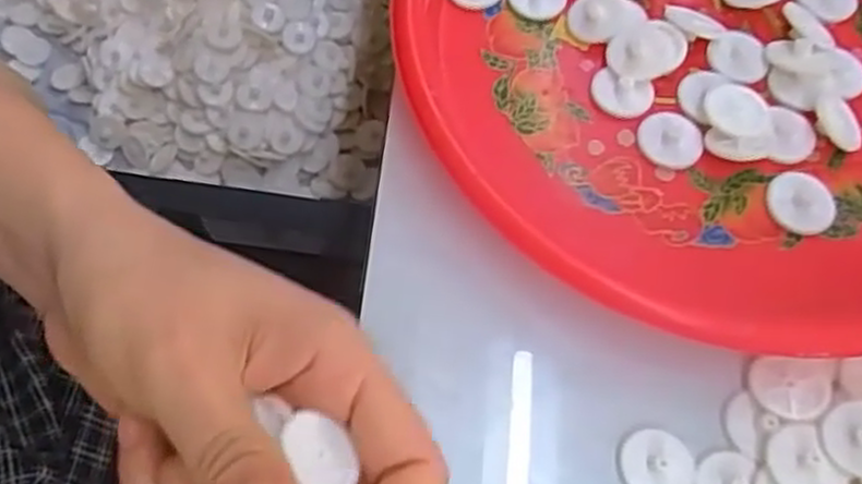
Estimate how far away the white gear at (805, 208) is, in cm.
28.0
